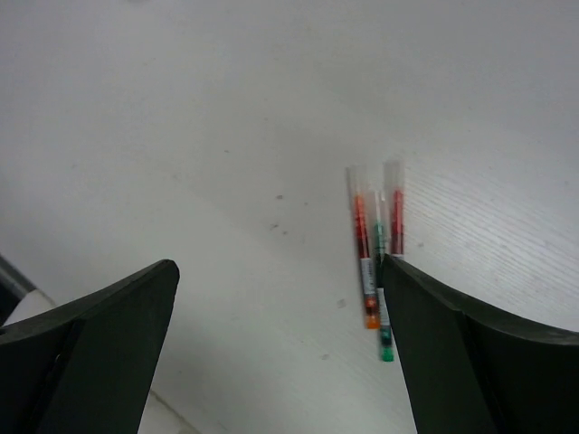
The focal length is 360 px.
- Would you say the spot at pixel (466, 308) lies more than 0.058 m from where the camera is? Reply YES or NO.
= YES
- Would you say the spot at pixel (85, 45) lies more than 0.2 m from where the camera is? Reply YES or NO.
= YES
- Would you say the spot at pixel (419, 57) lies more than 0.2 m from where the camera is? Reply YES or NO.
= YES
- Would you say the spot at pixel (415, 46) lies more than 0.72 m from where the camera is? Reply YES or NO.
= NO
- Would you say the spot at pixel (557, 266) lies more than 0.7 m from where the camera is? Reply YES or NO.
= NO
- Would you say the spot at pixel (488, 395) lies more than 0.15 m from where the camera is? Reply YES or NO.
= NO
